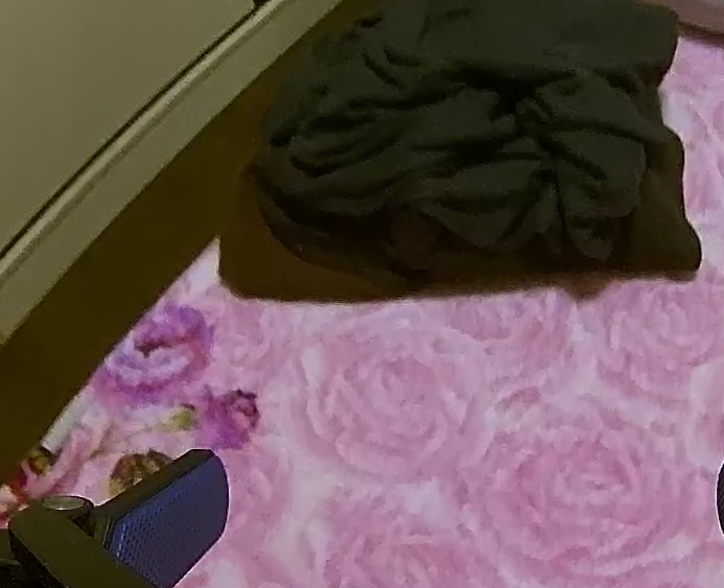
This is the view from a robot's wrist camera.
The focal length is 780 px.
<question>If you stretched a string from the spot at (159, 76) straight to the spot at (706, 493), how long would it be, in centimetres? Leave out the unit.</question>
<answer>130.0</answer>
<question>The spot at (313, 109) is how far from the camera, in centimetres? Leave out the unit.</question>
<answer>57.0</answer>
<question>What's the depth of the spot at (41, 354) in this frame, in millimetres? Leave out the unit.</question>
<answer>1353</answer>
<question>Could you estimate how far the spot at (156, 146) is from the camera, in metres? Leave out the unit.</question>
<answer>1.502</answer>
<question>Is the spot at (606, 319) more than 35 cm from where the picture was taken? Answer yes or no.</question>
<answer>Yes</answer>
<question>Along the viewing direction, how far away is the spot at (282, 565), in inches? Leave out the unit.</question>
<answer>18.4</answer>
